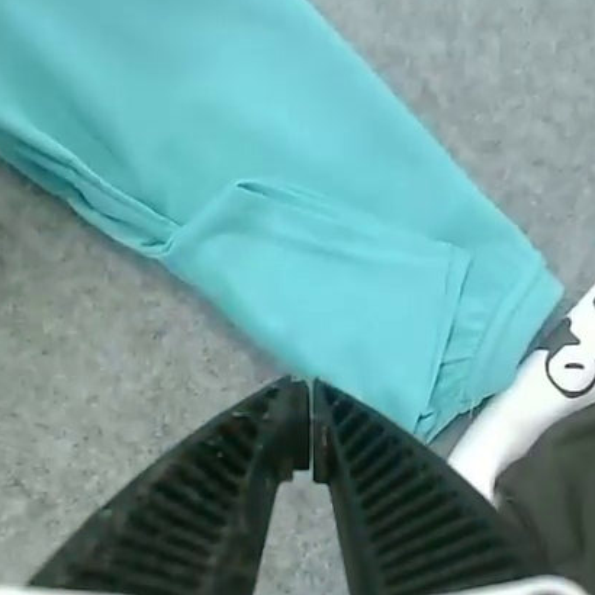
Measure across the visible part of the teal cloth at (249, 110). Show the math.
Physical size ≈ 13.4 cm
Edges: (143, 255), (320, 16)
Apparent size = sqrt((320 - 143)^2 + (255 - 16)^2) = 297 px
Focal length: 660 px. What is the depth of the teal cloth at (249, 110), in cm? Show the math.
Distance from the camera = focal length * physical size / apparent size = 660 * 13.4 / 297 = 29.8 cm
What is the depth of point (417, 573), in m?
0.086
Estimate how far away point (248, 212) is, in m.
0.296
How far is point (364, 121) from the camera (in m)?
0.306
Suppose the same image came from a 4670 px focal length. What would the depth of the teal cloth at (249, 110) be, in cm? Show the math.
Distance from the camera = focal length * physical size / apparent size = 4670 * 13.4 / 297 = 210.7 cm
